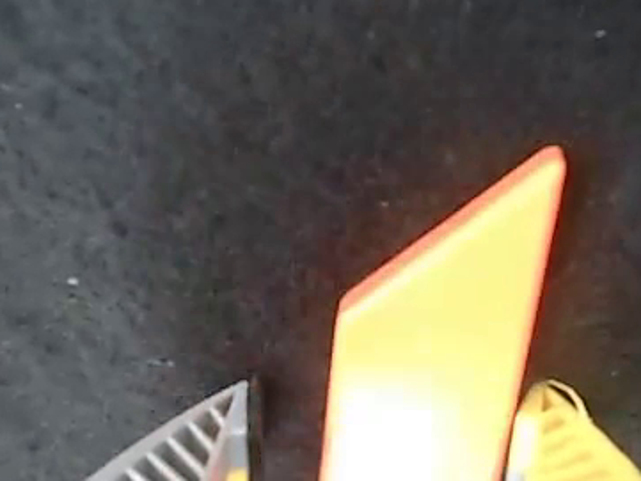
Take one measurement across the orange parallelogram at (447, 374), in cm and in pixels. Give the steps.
Physical span ≈ 2.7 cm
Endpoints: (333, 351), (519, 389)
Span in the image = √((519 − 333)² + (389 − 351)²) = 190 px
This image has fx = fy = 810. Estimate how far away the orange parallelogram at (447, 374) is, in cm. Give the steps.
Depth = focal length × physical span / span in the image = 810 × 2.7 / 190 = 11.5 cm
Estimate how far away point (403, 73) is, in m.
0.104
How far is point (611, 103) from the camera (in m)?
0.102
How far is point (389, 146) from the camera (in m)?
0.108
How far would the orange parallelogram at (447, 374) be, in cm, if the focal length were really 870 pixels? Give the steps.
Depth = focal length × physical span / span in the image = 870 × 2.7 / 190 = 12.4 cm
